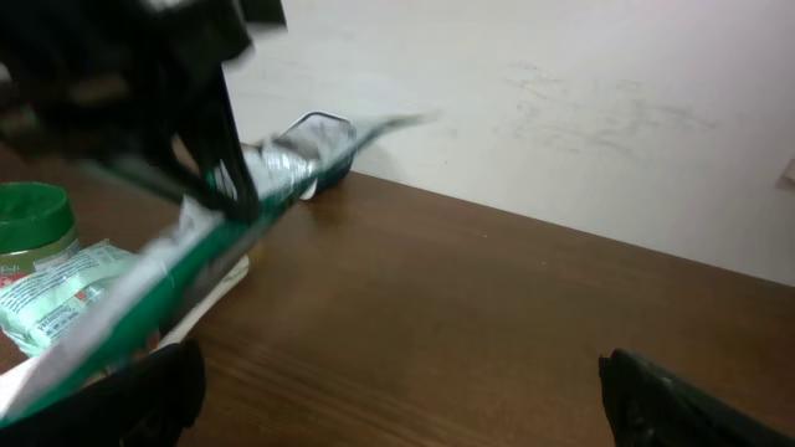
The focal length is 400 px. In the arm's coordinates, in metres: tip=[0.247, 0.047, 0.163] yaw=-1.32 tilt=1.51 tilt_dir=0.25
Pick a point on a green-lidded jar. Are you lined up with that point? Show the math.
Green-lidded jar: at (40, 242)
Going straight down, the gripper lands: below the image
Gap right in the image ≈ -0.237 m
Gap up in the image ≈ 0.170 m
Image right, in the arm's axes = (cos(yaw), sin(yaw)) = (cos(-1.32), sin(-1.32)) = (0.248, -0.969)
Image up, in the arm's axes = (-sin(yaw), cos(yaw)) = (0.969, 0.248)
Move = gap right * image right + gap up * image up = -0.237 * (0.248, -0.969) + 0.170 * (0.969, 0.248) = (0.106, 0.272) m
New position = tip + move = (0.247, 0.047) + (0.106, 0.272) = (0.353, 0.319) m
Distance to move = sqrt(0.106^2 + 0.272^2) = 0.292 m
Lined up (within 0.02 m)? 0.292 >= 0.02, so no
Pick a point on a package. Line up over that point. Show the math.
Package: at (45, 299)
Going straight down, the gripper lands: below the image
Gap right in the image ≈ -0.219 m
Gap up in the image ≈ 0.142 m
Image right, in the arm's axes = (cos(yaw), sin(yaw)) = (cos(-1.32), sin(-1.32)) = (0.248, -0.969)
Image up, in the arm's axes = (-sin(yaw), cos(yaw)) = (0.969, 0.248)
Move = gap right * image right + gap up * image up = -0.219 * (0.248, -0.969) + 0.142 * (0.969, 0.248) = (0.083, 0.247) m
New position = tip + move = (0.247, 0.047) + (0.083, 0.247) = (0.330, 0.294) m
Distance to move = sqrt(0.083^2 + 0.247^2) = 0.261 m
Lined up to begin with (within 0.02 m)? 0.261 >= 0.02, so no
